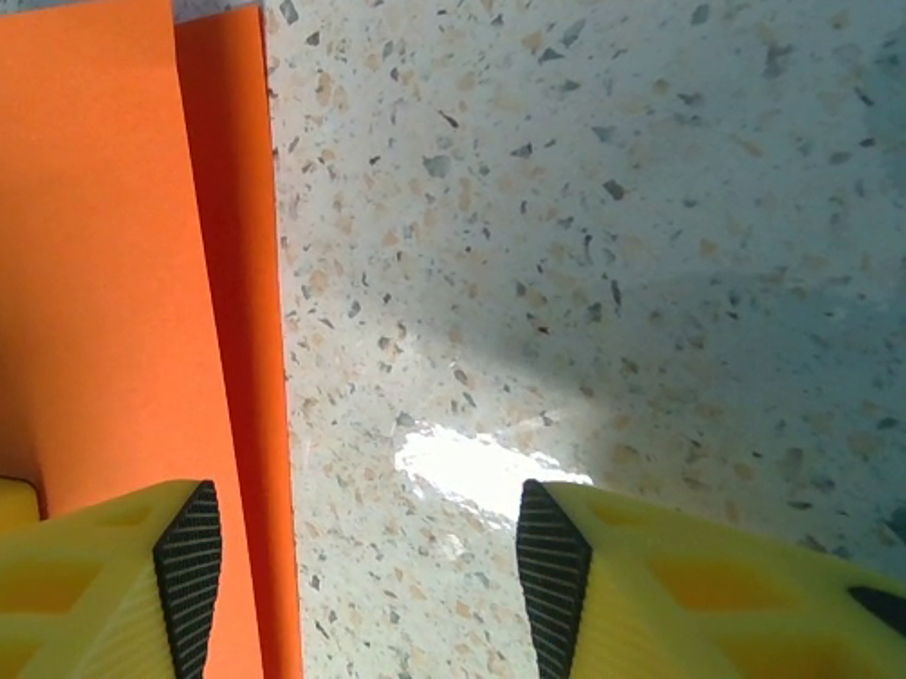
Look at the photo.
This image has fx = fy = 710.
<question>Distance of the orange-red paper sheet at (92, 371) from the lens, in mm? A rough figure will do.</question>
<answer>147 mm.</answer>
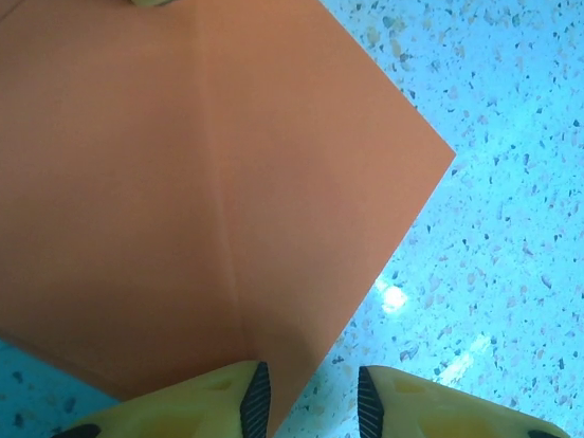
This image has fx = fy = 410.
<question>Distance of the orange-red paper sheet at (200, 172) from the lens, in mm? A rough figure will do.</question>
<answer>86 mm.</answer>
